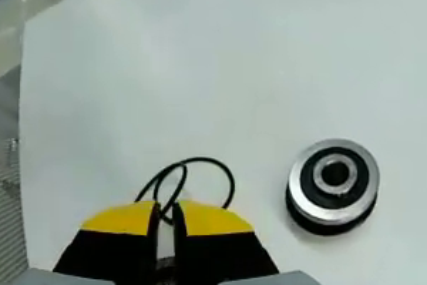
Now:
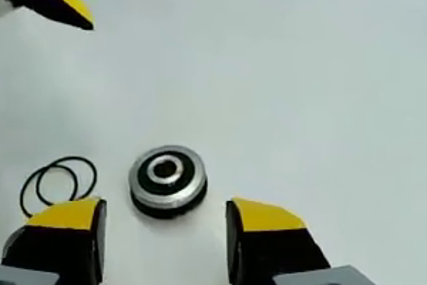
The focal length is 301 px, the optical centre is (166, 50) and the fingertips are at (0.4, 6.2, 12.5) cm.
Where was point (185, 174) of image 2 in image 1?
[359, 181]
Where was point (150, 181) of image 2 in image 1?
[316, 190]
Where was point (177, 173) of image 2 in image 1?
[350, 179]
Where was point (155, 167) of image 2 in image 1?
[323, 170]
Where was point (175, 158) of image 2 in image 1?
[346, 159]
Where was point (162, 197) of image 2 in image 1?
[329, 211]
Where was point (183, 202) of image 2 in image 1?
[352, 218]
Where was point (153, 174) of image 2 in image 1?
[320, 180]
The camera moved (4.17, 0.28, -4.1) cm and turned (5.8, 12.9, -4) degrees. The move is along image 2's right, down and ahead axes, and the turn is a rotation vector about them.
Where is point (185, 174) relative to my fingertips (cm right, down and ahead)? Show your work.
Match in image 1: (359, 181)
Lens distortion: too large to triangulate
Depth by eye: about 14.9 cm
Right of the camera: about 1.0 cm
Down from the camera: about 6.5 cm
From the fingertips = (right, down, depth) - fingertips = (1.0, 6.5, 14.9) - (0.4, 6.2, 12.5) = (0.6, 0.3, 2.4) cm
Between the fingers? no
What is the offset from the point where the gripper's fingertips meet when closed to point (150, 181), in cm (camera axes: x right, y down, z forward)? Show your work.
Match in image 1: (316, 190)
Lens distortion: too large to triangulate
Depth by eye: about 14.8 cm
Right of the camera: about -0.9 cm
Down from the camera: about 6.9 cm
From the fingertips = (right, down, depth) - fingertips = (-0.9, 6.9, 14.8) - (0.4, 6.2, 12.5) = (-1.3, 0.7, 2.3) cm
Between the fingers? no
